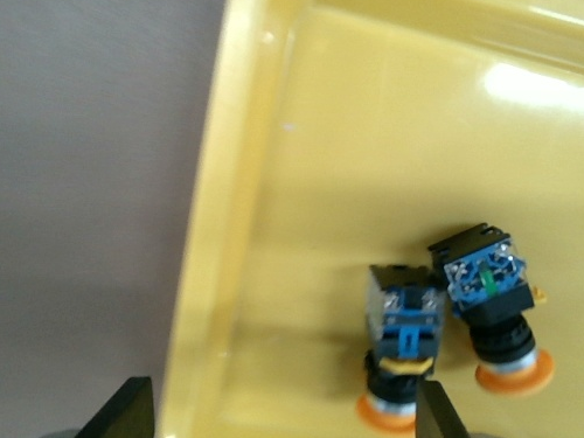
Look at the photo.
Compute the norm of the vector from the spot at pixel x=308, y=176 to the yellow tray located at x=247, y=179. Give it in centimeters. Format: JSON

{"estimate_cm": 3}

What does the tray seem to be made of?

It seems to be made of smooth, shiny plastic.

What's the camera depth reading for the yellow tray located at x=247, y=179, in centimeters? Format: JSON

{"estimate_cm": 21}

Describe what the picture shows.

Two push-button switch parts with blue and black bodies and orange round ends lie in a yellow tray on a grey surface, with dark gripper fingers at the bottom edge.

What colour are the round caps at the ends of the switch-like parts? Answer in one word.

Orange

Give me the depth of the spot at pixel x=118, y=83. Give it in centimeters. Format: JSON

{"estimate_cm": 21}

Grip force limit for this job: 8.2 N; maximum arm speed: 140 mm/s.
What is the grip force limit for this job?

The grip force limit is 8.2 N.

